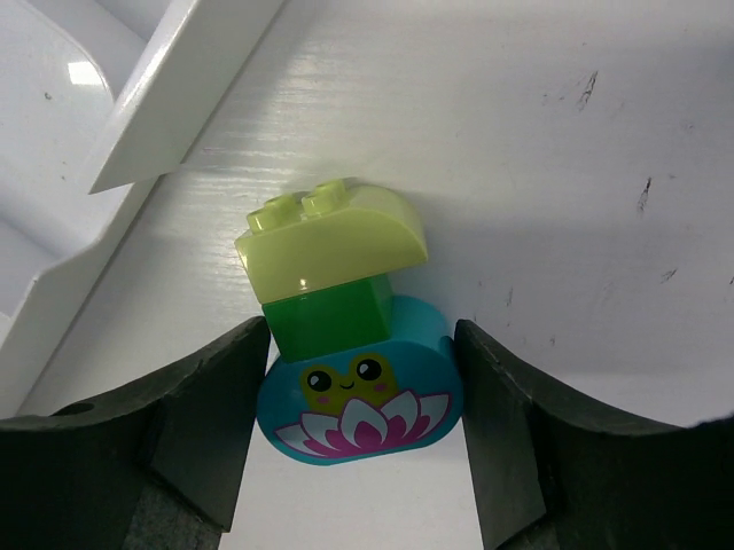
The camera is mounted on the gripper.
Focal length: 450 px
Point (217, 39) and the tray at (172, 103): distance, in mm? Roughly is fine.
19
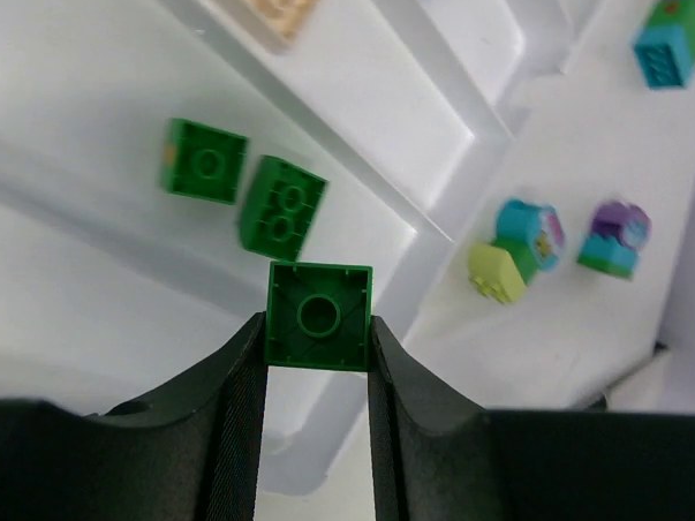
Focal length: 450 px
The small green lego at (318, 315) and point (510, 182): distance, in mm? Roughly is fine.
280
